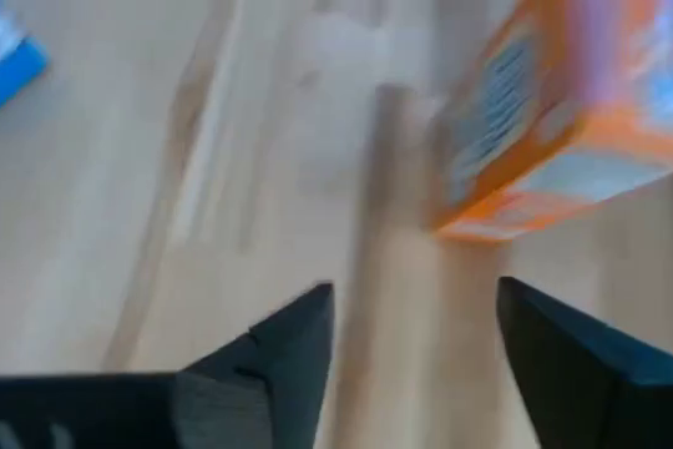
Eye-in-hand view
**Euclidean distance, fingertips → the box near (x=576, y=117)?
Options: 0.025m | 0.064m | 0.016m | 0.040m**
0.064m

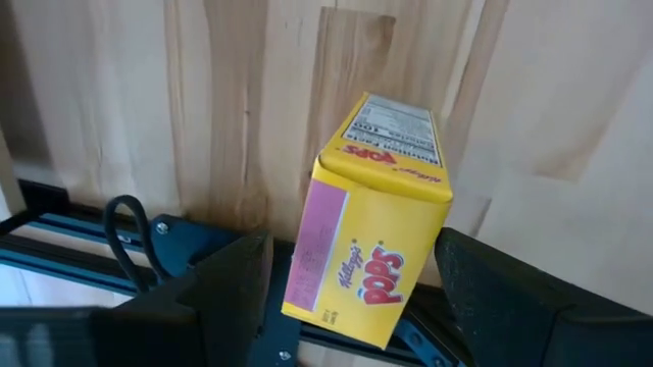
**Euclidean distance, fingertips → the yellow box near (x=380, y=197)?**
0.018m.

